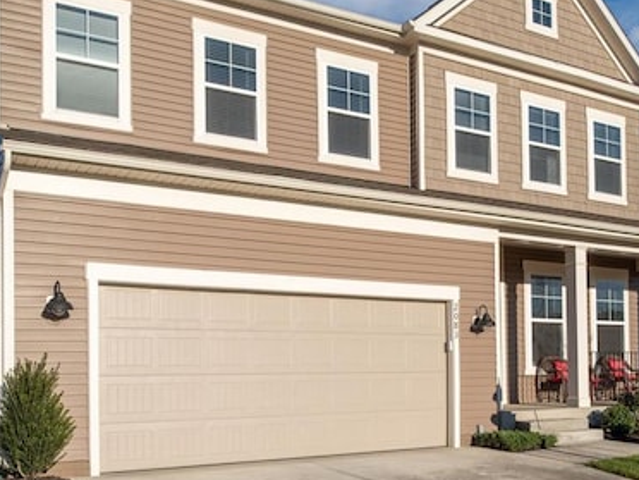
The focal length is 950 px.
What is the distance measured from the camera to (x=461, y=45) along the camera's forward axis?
15.6 m

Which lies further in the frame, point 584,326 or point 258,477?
point 584,326

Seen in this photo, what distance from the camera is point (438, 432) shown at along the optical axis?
45.6ft

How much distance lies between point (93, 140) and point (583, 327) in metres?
8.29

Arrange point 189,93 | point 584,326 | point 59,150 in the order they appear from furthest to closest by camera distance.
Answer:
1. point 584,326
2. point 189,93
3. point 59,150

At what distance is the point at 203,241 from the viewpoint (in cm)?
1174

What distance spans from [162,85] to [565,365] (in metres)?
8.50

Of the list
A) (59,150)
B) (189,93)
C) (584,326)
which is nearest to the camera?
(59,150)

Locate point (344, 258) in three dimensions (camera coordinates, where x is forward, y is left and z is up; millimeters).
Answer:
(13009, -344, -257)

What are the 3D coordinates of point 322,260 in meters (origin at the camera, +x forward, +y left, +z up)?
(12.78, -0.04, -0.27)

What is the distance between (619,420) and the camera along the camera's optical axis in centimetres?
1441

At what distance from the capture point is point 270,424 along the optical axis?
12.2m

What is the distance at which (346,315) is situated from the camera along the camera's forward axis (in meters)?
13.1

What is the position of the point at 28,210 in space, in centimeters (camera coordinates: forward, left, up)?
(1051, 316, 32)

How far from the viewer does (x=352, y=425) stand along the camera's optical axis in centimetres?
1297

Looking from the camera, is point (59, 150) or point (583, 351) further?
point (583, 351)

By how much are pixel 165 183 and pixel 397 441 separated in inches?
197

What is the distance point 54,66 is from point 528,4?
29.0ft

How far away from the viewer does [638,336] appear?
736 inches

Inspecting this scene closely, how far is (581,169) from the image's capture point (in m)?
17.2

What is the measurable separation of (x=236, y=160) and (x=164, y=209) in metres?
2.07

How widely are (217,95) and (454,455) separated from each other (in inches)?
234
